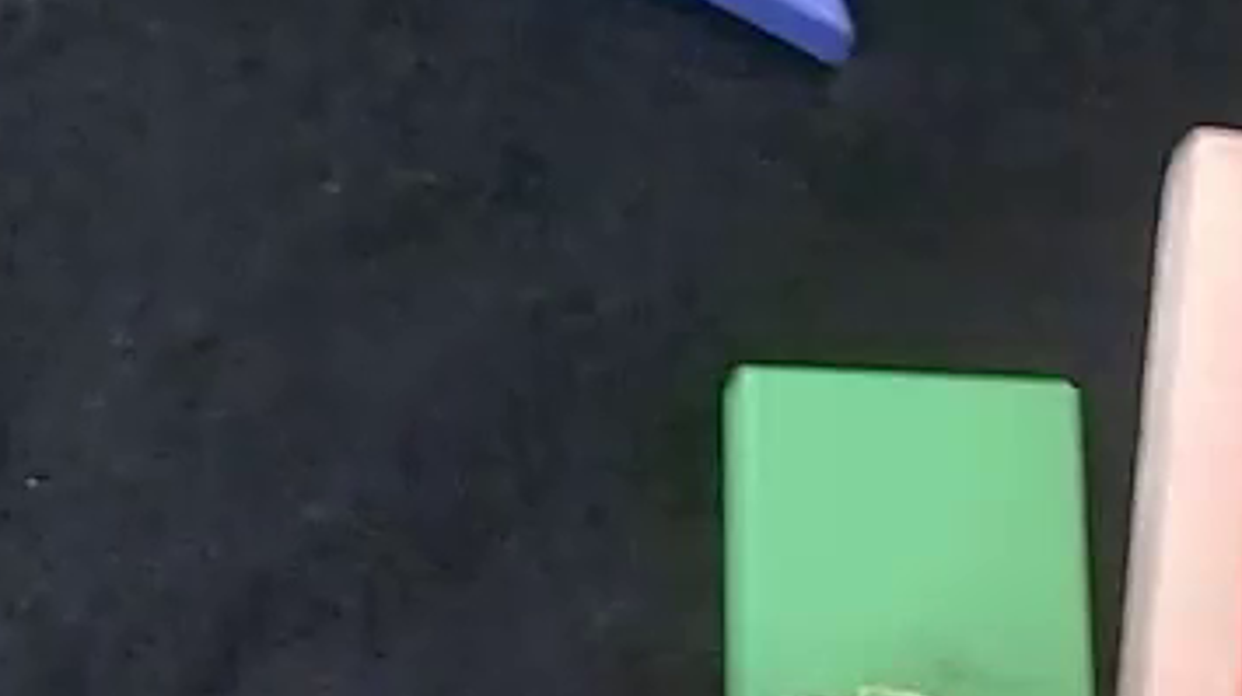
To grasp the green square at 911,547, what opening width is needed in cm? Approx. 3.5cm
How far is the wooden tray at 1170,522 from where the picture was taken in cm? Approx. 15.8cm
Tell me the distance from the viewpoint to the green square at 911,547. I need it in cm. Approx. 15.5cm
